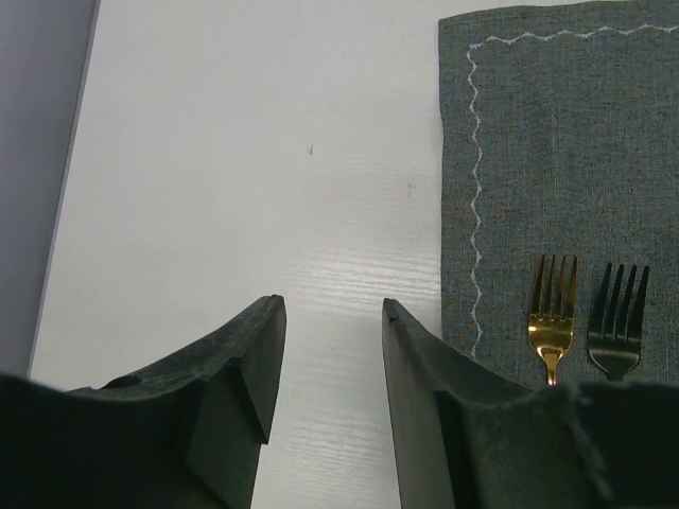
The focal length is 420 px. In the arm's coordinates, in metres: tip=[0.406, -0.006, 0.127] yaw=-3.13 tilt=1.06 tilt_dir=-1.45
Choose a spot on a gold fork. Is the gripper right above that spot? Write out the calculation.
Gold fork: at (550, 322)
Where the gripper would land: (373, 313)
Gap right in the image ~ 0.102 m
Gap up in the image ~ -0.005 m
Image right, in the arm's axes = (cos(yaw), sin(yaw)) = (cos(-3.13), sin(-3.13)) = (-1.000, -0.012)
Image up, in the arm's axes = (-sin(yaw), cos(yaw)) = (0.012, -1.000)
Move = gap right * image right + gap up * image up = 0.102 * (-1.000, -0.012) + (-0.005) * (0.012, -1.000) = (-0.102, 0.004) m
New position = tip + move = (0.406, -0.006) + (-0.102, 0.004) = (0.304, -0.002) m
Distance to move = sqrt((-0.102)**2 + 0.004**2) = 0.102 m
Lined up (within 0.02 m)? 0.102 >= 0.02, so no
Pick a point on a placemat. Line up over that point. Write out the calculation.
Placemat: at (559, 95)
Where the gripper would land: (373, 313)
Gap right in the image ~ 0.116 m
Gap up in the image ~ 0.132 m
Image right, in the arm's axes = (cos(yaw), sin(yaw)) = (cos(-3.13), sin(-3.13)) = (-1.000, -0.012)
Image up, in the arm's axes = (-sin(yaw), cos(yaw)) = (0.012, -1.000)
Move = gap right * image right + gap up * image up = 0.116 * (-1.000, -0.012) + 0.132 * (0.012, -1.000) = (-0.114, -0.133) m
New position = tip + move = (0.406, -0.006) + (-0.114, -0.133) = (0.292, -0.139) m
Distance to move = sqrt((-0.114)**2 + (-0.133)**2) = 0.175 m
Lined up before moving (within 0.02 m)? 0.175 >= 0.02, so no
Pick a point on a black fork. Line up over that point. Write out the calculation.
Black fork: at (613, 339)
Where the gripper would land: (373, 313)
Gap right in the image ~ 0.134 m
Gap up in the image ~ -0.015 m
Image right, in the arm's axes = (cos(yaw), sin(yaw)) = (cos(-3.13), sin(-3.13)) = (-1.000, -0.012)
Image up, in the arm's axes = (-sin(yaw), cos(yaw)) = (0.012, -1.000)
Move = gap right * image right + gap up * image up = 0.134 * (-1.000, -0.012) + (-0.015) * (0.012, -1.000) = (-0.134, 0.013) m
New position = tip + move = (0.406, -0.006) + (-0.134, 0.013) = (0.272, 0.007) m
Distance to move = sqrt((-0.134)**2 + 0.013**2) = 0.135 m
Lined up before moving (within 0.02 m)? 0.135 >= 0.02, so no
